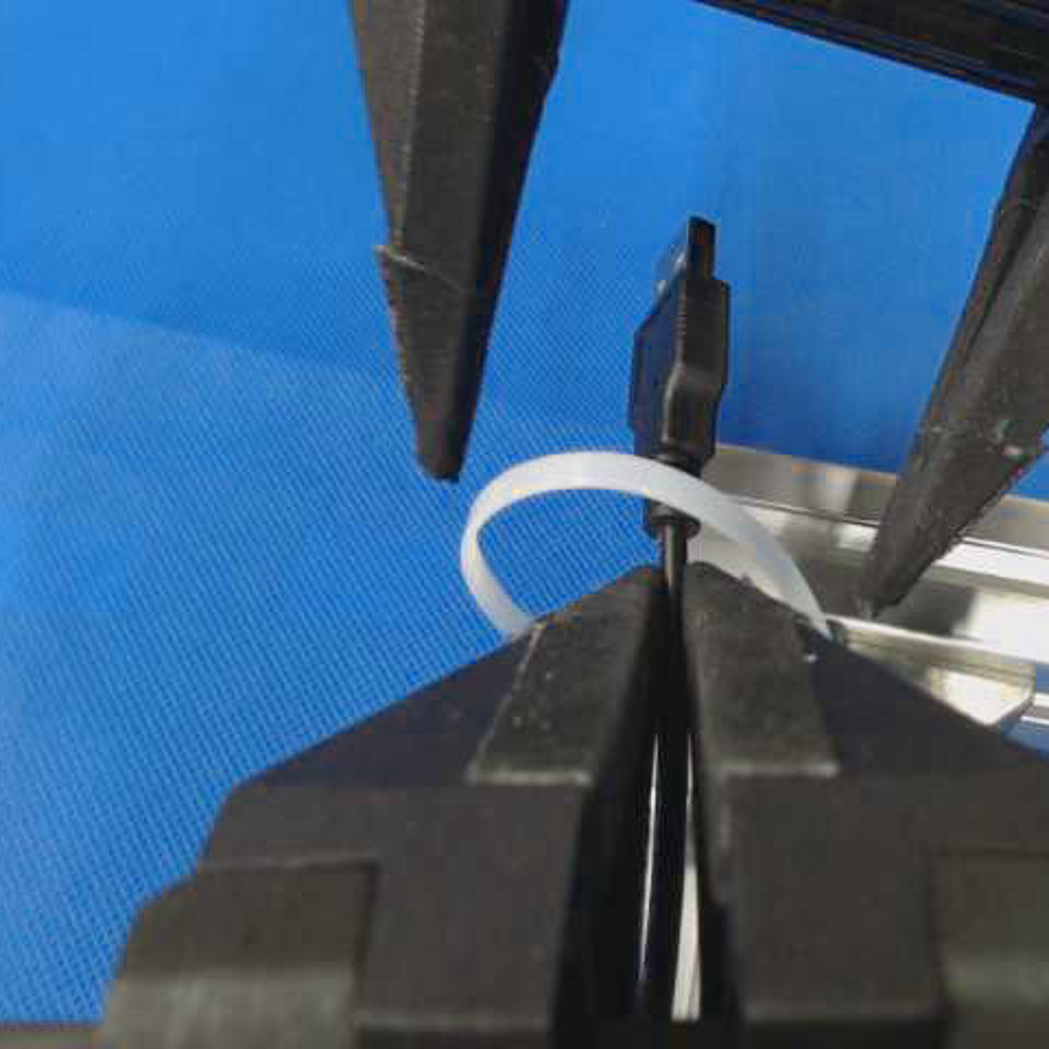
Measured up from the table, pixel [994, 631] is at 0.027m.
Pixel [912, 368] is 0.000m above the table.
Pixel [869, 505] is 0.029m above the table.
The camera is 0.201m above the table.
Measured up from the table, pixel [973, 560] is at 0.028m.
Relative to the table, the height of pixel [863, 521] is 0.028m.
